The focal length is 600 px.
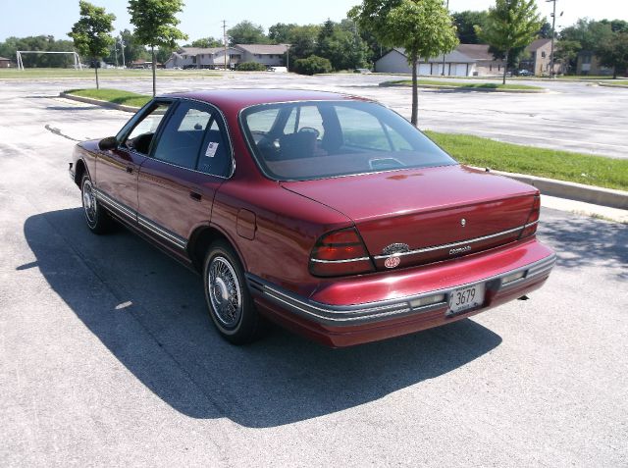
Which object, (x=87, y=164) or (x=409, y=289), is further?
(x=87, y=164)

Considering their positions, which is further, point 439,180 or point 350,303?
point 439,180

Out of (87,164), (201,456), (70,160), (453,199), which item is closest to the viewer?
(201,456)

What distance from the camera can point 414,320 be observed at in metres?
3.26

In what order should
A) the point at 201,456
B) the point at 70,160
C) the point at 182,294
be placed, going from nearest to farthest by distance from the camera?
the point at 201,456, the point at 182,294, the point at 70,160

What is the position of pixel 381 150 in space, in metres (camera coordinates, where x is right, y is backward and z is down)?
(0.48, -4.31, -0.60)

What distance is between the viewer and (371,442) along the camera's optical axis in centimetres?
298

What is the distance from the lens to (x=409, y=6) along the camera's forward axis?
12.6 meters

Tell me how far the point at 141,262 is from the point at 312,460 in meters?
3.39

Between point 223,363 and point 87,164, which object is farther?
point 87,164

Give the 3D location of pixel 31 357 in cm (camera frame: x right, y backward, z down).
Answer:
(-181, -385, 79)

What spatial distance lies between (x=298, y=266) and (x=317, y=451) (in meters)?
0.94

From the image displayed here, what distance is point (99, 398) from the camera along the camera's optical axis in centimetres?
337

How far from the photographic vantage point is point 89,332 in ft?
13.8

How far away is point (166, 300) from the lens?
4793 mm

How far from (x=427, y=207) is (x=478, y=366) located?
1.12m

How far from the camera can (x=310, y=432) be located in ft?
10.1

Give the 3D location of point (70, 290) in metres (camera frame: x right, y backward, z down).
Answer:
(-2.02, -5.00, 0.47)

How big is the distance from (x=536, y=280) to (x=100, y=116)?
19.1 m

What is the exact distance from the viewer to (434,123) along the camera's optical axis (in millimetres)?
18922

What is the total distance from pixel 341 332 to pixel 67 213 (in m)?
5.50

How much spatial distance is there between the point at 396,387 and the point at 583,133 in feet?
48.6

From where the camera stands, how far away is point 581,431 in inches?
121
